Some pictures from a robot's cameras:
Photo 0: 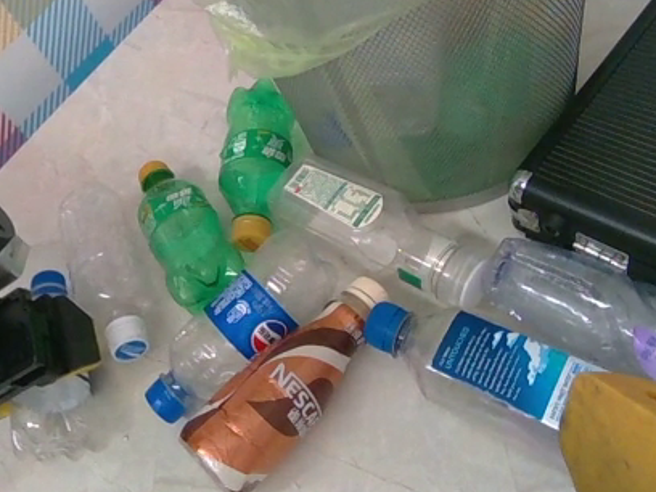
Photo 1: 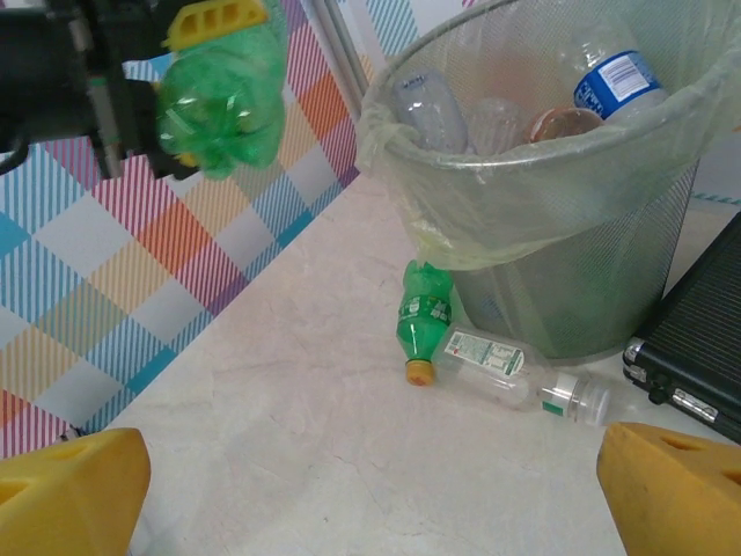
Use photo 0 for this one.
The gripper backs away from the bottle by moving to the right.
